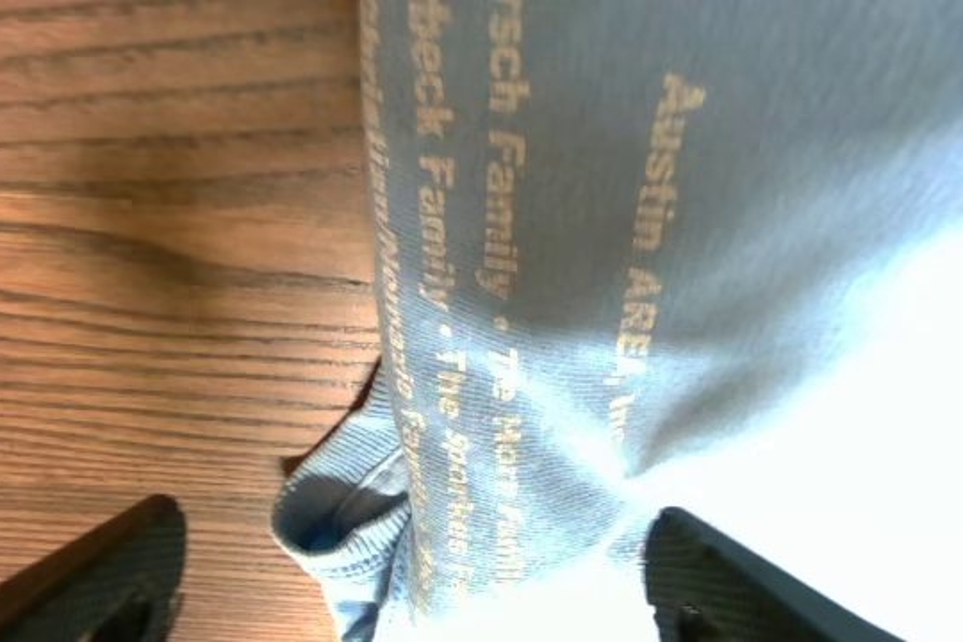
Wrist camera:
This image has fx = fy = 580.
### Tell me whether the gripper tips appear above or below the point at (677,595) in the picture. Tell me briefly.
The gripper tips appear above the point at (677,595) in the picture.

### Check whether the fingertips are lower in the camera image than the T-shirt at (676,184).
Yes.

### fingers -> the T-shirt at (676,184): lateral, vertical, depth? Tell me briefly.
It's 1.7 inches right, 2.0 inches up and 0.9 inches forward.

